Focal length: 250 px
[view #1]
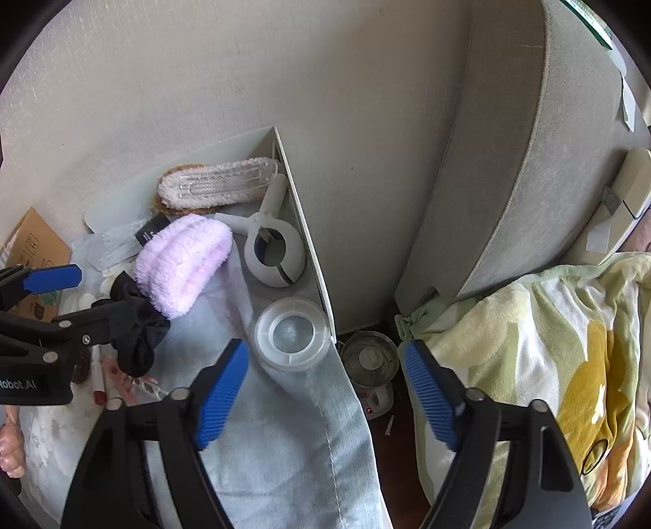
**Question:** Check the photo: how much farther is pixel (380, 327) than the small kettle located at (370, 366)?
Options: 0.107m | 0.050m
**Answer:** 0.107m

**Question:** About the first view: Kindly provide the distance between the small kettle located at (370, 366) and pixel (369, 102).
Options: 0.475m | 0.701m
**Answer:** 0.475m

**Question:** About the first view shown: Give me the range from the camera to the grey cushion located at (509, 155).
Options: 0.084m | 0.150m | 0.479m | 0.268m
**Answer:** 0.150m

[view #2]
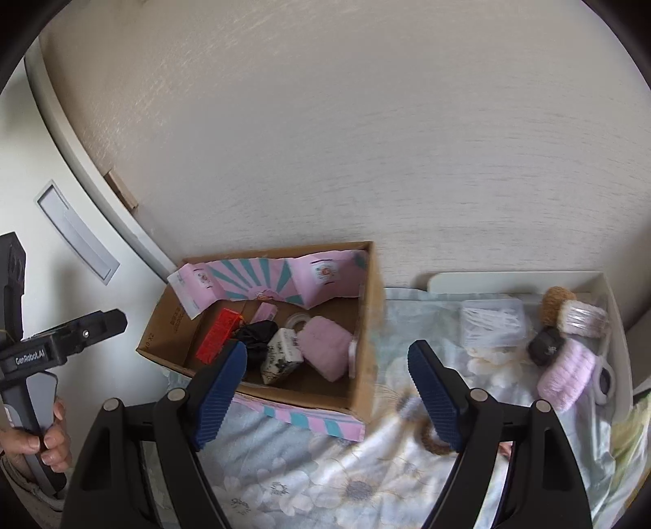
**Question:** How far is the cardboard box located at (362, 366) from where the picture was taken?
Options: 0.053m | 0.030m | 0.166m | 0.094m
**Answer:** 0.166m

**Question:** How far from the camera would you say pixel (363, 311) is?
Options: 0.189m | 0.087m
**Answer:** 0.189m

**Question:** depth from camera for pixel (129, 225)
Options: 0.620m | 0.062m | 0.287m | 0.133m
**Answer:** 0.287m

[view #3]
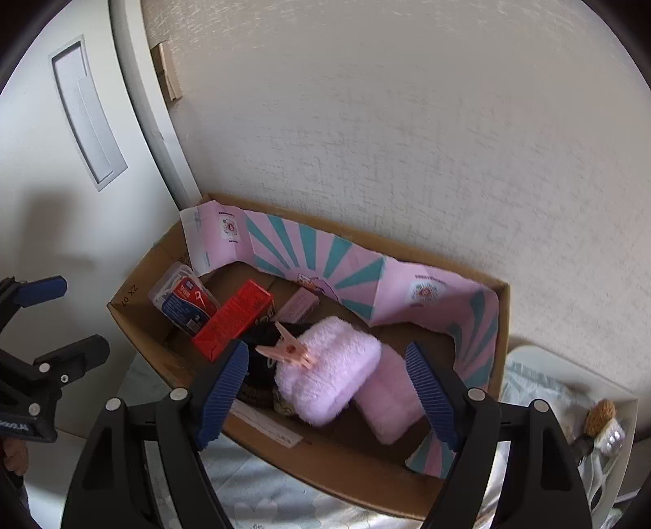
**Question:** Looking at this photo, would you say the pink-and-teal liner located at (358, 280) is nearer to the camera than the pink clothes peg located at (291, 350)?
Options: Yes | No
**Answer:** No

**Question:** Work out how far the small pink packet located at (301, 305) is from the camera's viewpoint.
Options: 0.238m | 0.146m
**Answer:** 0.238m

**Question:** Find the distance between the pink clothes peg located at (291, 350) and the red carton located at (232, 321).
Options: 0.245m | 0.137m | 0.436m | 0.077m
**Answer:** 0.077m

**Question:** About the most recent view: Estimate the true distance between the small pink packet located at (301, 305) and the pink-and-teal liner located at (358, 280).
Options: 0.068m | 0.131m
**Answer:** 0.068m

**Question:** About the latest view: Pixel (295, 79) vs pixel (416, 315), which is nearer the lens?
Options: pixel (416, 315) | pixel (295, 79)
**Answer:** pixel (295, 79)

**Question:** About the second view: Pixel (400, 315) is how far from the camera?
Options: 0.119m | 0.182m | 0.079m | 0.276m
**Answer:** 0.276m

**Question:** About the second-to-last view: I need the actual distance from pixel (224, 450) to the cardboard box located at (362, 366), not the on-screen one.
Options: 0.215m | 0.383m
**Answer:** 0.215m

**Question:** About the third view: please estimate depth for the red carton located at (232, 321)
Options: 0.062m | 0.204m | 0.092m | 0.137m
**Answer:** 0.204m

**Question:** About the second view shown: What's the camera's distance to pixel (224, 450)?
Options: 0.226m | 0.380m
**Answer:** 0.226m

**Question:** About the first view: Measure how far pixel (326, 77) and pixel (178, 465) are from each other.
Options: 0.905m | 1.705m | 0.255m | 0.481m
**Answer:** 0.255m

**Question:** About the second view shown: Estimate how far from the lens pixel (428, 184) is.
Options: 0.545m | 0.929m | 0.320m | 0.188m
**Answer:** 0.188m

